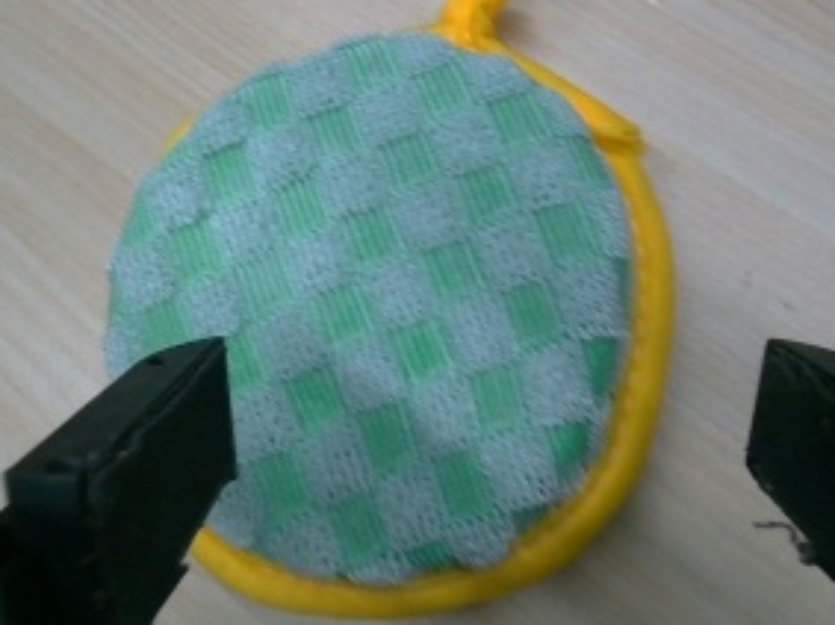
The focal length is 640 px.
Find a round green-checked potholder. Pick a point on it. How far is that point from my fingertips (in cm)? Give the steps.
Where the fingertips would meet: at (486, 367), depth ~ 11.2 cm
Round green-checked potholder: at (387, 316), depth ~ 11.7 cm
Ahead = object depth - fingertip depth = 11.7 - 11.2 = 0.5 cm
Right of the fingertips ~ -1.7 cm
Down from the fingertips ~ -0.9 cm
Total distance = sqrt(ahead**2 + right**2 + down**2) = sqrt(0.5**2 + (-1.7)**2 + (-0.9)**2) = 2.0 cm
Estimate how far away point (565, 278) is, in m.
0.114
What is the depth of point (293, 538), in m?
0.114
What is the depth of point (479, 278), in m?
0.116
